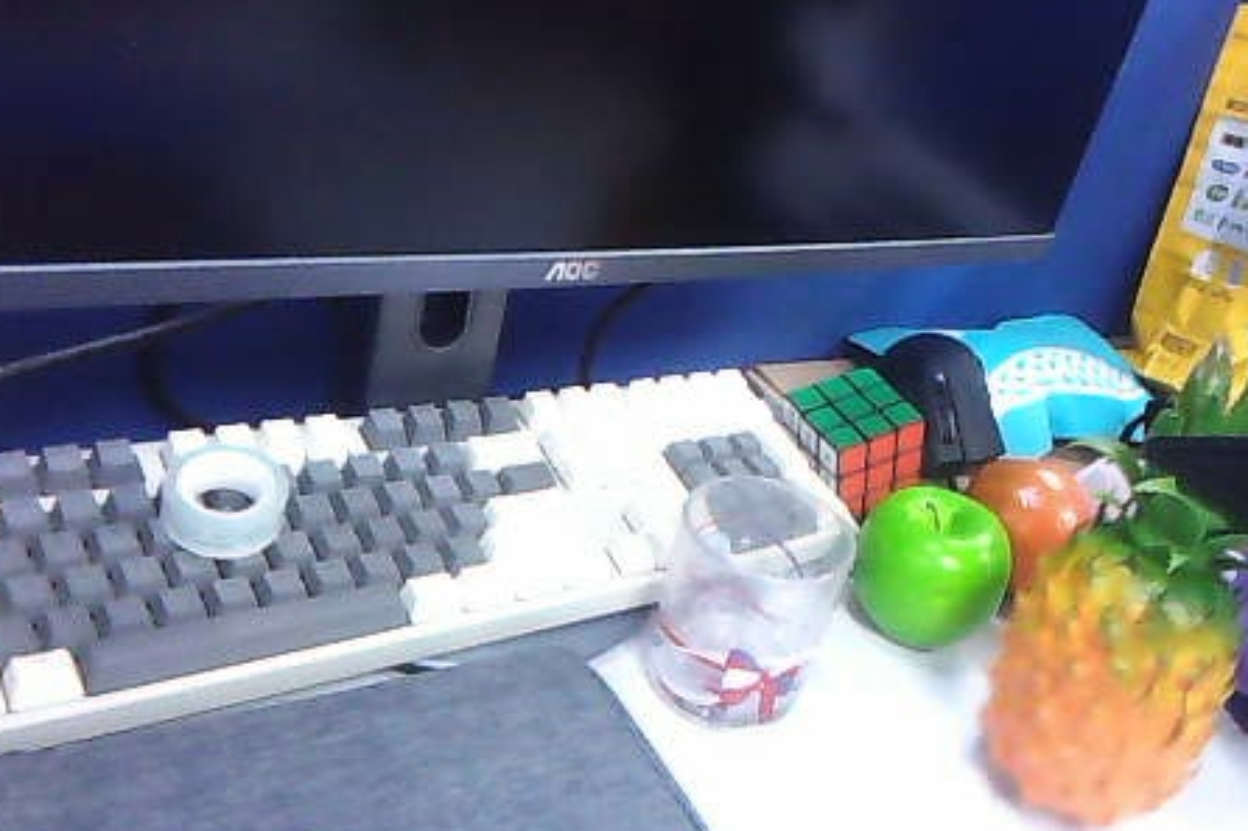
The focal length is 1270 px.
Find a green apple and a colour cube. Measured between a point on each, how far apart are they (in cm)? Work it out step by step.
Green apple: pixel (933, 566), depth ≈ 62.8 cm
Colour cube: pixel (843, 432), depth ≈ 67.9 cm
Difference in the image plane ≈ 7.9 cm
Depth difference = 67.9 - 62.8 = 5.1 cm
Distance = √(difference in the image plane² + depth difference²) = √(7.9² + 5.1²) = 9.4 cm
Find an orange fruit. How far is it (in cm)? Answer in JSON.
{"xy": [1033, 510], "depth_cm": 68.5}
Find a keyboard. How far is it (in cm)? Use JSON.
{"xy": [289, 521], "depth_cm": 53.8}
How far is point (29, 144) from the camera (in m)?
0.377
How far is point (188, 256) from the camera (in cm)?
42.2
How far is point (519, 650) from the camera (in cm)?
54.4
